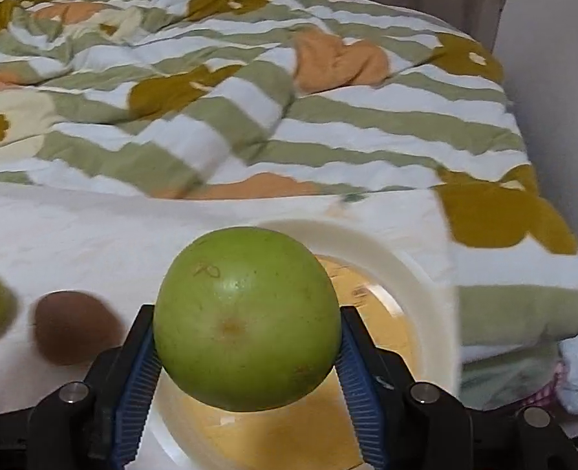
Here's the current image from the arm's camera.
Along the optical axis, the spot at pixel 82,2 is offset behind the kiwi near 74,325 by 0.65m.
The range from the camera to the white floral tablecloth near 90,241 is 0.31m.
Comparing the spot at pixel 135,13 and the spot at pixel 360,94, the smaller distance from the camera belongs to the spot at pixel 360,94.
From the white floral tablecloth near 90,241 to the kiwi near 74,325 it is 0.10m.
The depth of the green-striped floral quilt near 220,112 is 0.60m.
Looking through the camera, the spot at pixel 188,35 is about 0.84m away.
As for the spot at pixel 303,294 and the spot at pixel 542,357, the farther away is the spot at pixel 542,357.
